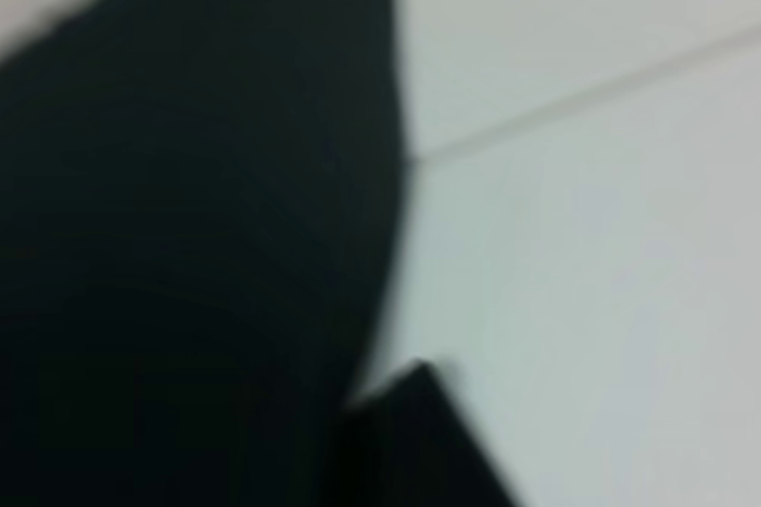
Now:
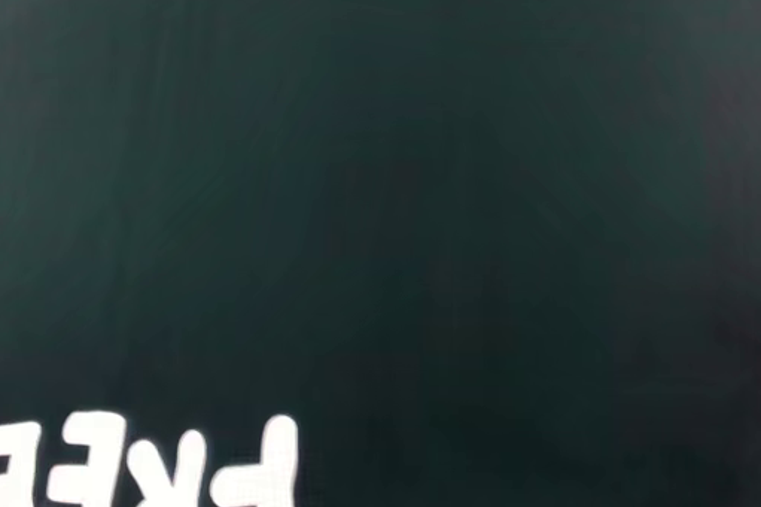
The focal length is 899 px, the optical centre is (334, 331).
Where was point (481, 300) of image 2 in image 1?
[151, 501]
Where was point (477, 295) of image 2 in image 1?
[148, 498]
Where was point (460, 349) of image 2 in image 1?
out of view
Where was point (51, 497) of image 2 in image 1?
out of view
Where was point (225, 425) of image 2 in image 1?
out of view
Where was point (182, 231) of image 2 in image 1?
out of view
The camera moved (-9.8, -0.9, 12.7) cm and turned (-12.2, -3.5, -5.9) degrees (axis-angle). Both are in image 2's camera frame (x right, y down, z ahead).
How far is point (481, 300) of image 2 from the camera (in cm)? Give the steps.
Same point in image 1: (151, 501)
Lens distortion: small
Without the rotation = (151, 501) rotated by (12.2, 3.5, 5.9) degrees = (204, 291)
Shift in x = 204 - 481 = -277 px
Pixels from centre = 204 - 334 = -130 px
Depth = (focal length * move right - pixels from centre * move ahead) / shift = (899 * (-9.8) - (-130) * 12.7) / (-277) = (-8810.2 - (-1651)) / (-277) = -7159.2 / (-277) = 25.8 cm
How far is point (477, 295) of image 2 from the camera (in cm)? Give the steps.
Same point in image 1: (148, 498)
Lens distortion: small
Without the rotation = (148, 498) rotated by (12.2, 3.5, 5.9) degrees = (201, 288)
Shift in x = 201 - 477 = -276 px
Pixels from centre = 201 - 334 = -133 px
Depth = (focal length * move right - pixels from centre * move ahead) / shift = (899 * (-9.8) - (-133) * 12.7) / (-276) = (-8810.2 - (-1689.1)) / (-276) = -7121.1 / (-276) = 25.8 cm
